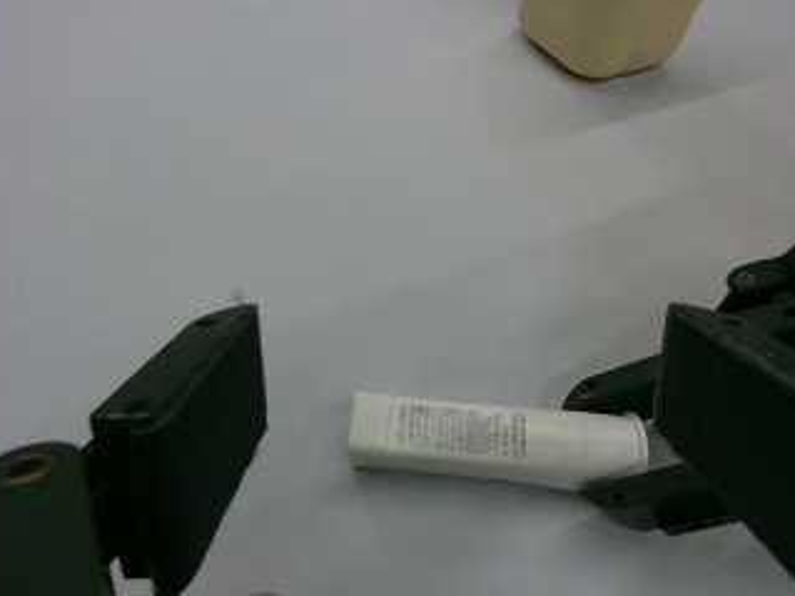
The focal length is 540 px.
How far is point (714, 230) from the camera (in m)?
0.26
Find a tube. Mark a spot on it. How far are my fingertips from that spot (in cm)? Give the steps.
Where the fingertips would meet: pixel (464, 333), depth ≈ 11.4 cm
Tube: pixel (477, 440), depth ≈ 16.0 cm
Forward = object depth - fingertip depth = 16.0 - 11.4 = 4.6 cm
Right of the fingertips ≈ 0.8 cm
Down from the fingertips ≈ 3.5 cm
Straight-line distance = sqrt(forward^2 + right^2 + down^2) = sqrt(4.6^2 + 0.8^2 + 3.5^2) = 5.8 cm
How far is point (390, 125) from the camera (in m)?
0.28
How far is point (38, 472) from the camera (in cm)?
6.2
